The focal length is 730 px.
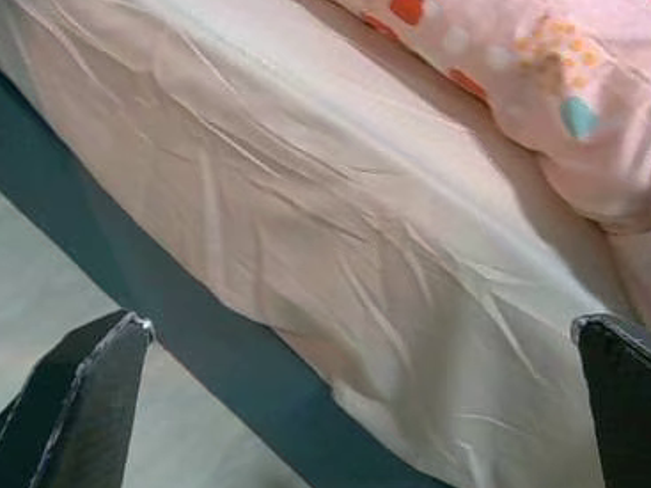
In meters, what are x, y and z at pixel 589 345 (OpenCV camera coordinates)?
(0.039, 0.015, 0.107)

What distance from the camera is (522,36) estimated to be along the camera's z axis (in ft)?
1.606

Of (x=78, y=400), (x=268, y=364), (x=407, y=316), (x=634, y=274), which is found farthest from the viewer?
(x=268, y=364)

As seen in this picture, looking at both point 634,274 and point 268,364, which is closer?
point 634,274

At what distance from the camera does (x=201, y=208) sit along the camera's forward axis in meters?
0.639

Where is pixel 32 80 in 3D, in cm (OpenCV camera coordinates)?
(-29.3, -16.4, 71.8)

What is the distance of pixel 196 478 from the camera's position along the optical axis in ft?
2.607

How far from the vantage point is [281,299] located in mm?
625

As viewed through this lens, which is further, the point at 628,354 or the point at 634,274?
the point at 634,274

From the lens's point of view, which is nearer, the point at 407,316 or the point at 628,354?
the point at 628,354

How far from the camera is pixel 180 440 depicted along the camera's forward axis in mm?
812

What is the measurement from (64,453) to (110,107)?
624mm

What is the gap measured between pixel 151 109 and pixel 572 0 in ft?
1.143

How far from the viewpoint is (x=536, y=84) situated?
487 millimetres

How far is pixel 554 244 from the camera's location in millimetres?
492

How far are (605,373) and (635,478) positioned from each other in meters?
0.016

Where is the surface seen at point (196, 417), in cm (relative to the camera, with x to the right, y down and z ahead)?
(-15.1, 20.1, 83.4)

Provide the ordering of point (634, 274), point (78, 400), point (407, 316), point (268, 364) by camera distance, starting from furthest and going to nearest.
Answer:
point (268, 364)
point (407, 316)
point (634, 274)
point (78, 400)

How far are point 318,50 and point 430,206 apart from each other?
0.555 feet

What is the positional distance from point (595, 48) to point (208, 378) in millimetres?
557

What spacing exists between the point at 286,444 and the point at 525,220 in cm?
41.2

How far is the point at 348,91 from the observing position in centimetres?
56.4

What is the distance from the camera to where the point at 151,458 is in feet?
2.596
